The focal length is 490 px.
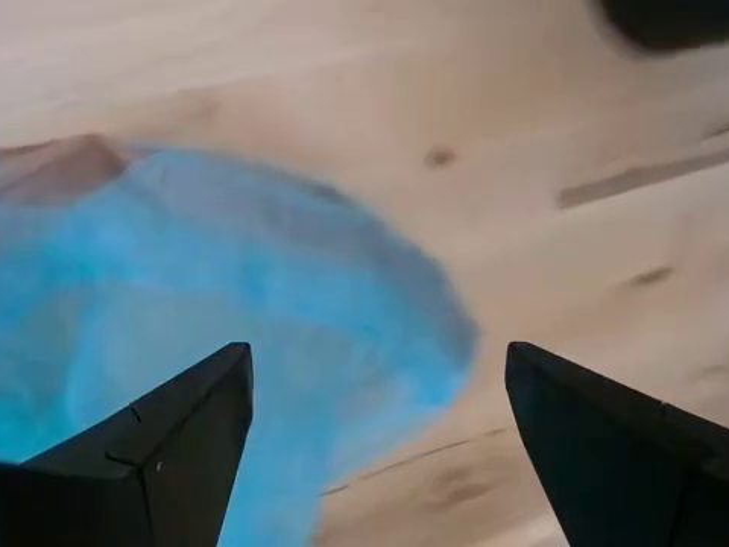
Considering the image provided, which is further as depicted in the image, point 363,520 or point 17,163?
point 363,520

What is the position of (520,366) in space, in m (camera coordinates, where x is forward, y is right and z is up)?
(0.098, 0.030, -0.018)

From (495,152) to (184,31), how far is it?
0.474 feet

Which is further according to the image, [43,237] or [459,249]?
[459,249]

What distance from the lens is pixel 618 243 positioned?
268 millimetres

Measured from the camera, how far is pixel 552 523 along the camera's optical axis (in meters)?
0.284

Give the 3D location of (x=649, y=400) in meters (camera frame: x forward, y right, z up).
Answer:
(0.077, 0.044, -0.020)

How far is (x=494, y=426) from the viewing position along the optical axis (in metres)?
0.260

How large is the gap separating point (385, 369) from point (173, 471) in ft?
0.569

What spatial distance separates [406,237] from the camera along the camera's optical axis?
227 millimetres

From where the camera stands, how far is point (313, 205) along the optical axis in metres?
0.210

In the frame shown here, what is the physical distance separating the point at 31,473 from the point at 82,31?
0.613ft

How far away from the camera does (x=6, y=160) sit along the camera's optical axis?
0.170 m

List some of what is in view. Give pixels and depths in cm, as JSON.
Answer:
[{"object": "translucent light-blue plastic bag", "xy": [138, 304], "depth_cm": 19.2}]

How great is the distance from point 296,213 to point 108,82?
0.086 metres

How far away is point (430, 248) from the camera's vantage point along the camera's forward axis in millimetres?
232

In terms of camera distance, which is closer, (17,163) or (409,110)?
(17,163)

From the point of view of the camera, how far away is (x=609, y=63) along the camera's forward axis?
0.815 ft
